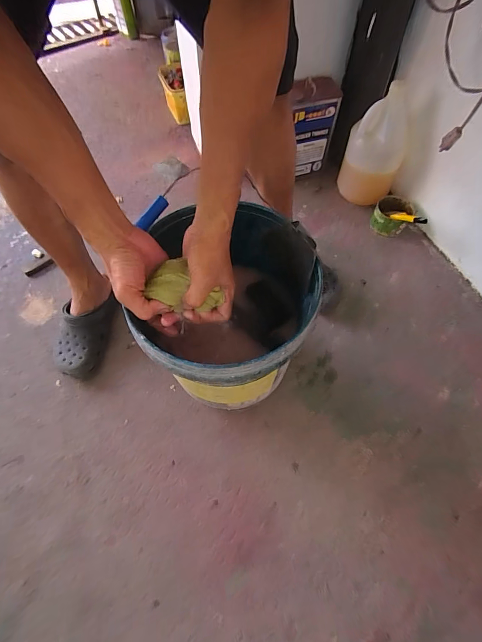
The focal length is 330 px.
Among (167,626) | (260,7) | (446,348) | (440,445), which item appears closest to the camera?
(260,7)

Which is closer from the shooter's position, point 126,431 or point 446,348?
point 126,431

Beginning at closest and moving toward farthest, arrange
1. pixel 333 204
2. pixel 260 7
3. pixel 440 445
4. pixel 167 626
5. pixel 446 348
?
pixel 260 7 < pixel 167 626 < pixel 440 445 < pixel 446 348 < pixel 333 204

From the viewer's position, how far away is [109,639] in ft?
1.76

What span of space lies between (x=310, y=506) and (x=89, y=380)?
0.54 m

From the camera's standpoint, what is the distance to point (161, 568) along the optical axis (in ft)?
1.90

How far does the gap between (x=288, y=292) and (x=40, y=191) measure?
18.47 inches

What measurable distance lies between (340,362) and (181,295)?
0.48 m

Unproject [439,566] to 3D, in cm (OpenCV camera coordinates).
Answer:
(35.7, 44.0, 58.7)

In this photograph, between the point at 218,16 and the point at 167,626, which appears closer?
the point at 218,16

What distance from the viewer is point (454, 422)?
68.8 cm

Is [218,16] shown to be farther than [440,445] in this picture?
No

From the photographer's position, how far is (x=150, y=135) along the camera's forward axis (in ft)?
3.98

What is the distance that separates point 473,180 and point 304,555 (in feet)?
3.05

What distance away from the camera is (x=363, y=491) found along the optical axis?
0.64m

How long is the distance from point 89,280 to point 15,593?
23.06 inches

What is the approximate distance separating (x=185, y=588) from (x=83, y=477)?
277 mm

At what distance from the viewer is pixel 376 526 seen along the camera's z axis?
2.009 feet

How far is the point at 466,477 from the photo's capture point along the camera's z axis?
25.29 inches

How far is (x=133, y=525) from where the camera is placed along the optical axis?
0.61 m

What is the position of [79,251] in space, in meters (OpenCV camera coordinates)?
(-0.342, -0.147, 0.695)

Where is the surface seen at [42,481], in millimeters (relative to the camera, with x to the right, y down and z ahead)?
(-391, 318, 646)

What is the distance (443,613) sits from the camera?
0.55m
